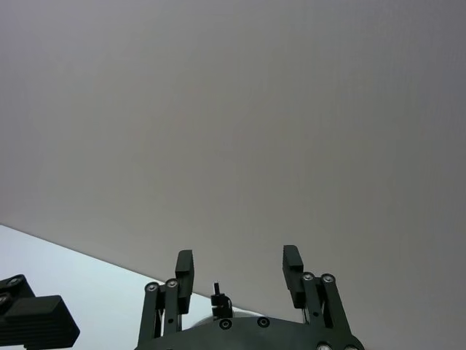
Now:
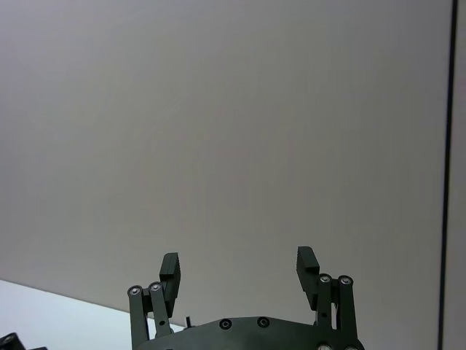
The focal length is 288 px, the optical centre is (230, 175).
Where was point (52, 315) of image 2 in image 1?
[57, 267]
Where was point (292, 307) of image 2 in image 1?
hidden
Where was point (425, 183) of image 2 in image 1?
out of view
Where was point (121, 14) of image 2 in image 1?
out of view
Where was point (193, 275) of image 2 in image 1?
[208, 240]
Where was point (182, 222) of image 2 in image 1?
[202, 182]
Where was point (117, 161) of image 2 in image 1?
[135, 109]
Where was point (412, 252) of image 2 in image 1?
out of view
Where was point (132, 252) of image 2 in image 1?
[143, 210]
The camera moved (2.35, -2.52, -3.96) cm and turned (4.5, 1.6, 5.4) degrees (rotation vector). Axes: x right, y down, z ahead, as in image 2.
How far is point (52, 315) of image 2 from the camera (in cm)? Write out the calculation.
In image 1: (57, 267)
Lens distortion: small
Without the rotation = (57, 267) rotated by (-4.5, -1.6, -5.4) degrees = (51, 312)
Shift in y = 312 - 315 = -3 px, too small to triangulate
Depth ≈ 50.4 cm
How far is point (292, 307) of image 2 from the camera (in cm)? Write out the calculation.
In image 1: hidden, so can't triangulate
Depth ≈ 35.5 cm
